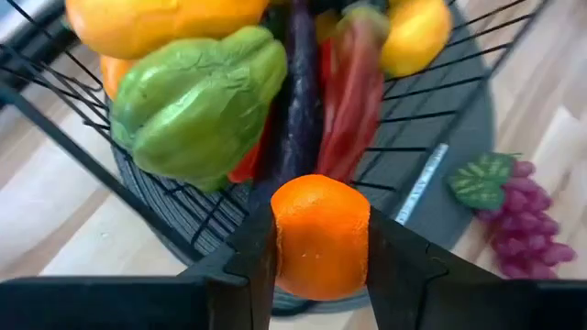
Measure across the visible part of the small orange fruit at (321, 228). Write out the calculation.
Actual size ≈ 4.2 cm
Edge pixels: (321, 175), (321, 300)
Size in pixels = 300 − 175 = 125 px
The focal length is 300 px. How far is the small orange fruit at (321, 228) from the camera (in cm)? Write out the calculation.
Depth = focal length × actual size / size in pixels = 300 × 4.2 / 125 = 10.1 cm
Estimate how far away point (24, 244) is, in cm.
21.0
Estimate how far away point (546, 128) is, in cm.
33.9
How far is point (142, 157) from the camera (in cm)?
12.4
